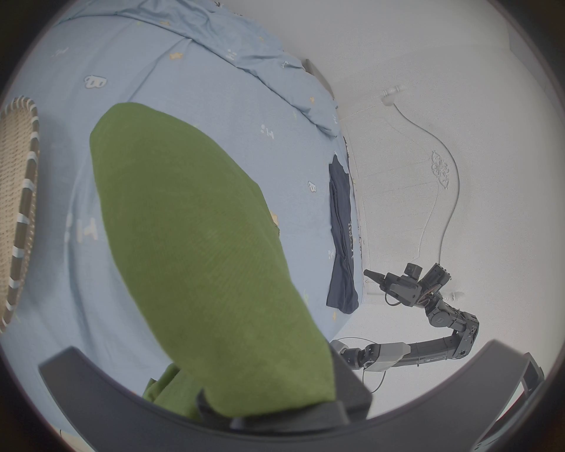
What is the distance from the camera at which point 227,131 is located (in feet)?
0.91

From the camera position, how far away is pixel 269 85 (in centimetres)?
40.2

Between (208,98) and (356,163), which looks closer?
(208,98)

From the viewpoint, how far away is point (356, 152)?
3.094 feet

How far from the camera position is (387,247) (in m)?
0.78

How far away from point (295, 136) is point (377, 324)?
1.08 meters

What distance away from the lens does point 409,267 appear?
1.003 ft

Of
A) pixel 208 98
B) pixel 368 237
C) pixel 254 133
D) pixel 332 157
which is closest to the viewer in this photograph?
pixel 208 98

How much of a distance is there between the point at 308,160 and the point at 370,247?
2.170ft

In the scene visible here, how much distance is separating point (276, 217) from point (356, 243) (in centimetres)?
62.9

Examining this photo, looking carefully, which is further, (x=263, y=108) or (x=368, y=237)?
(x=368, y=237)

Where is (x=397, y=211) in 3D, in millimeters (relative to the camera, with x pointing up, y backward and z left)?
(84, -748, -664)

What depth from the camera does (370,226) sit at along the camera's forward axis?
85.3cm

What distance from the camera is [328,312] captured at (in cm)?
48.7

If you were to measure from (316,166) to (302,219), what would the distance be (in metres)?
0.25

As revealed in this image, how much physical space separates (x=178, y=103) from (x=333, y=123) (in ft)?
2.37

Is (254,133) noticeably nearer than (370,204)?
Yes

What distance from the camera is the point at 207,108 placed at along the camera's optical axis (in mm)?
243

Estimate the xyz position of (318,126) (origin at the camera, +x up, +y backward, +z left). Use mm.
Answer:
(477, -636, -174)

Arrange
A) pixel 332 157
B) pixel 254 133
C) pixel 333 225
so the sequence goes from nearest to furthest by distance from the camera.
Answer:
pixel 254 133 → pixel 333 225 → pixel 332 157

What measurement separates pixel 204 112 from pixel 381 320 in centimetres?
118.4

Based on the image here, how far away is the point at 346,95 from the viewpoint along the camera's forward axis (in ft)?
3.44

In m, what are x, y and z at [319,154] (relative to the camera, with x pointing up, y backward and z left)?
(0.303, -0.599, -0.158)
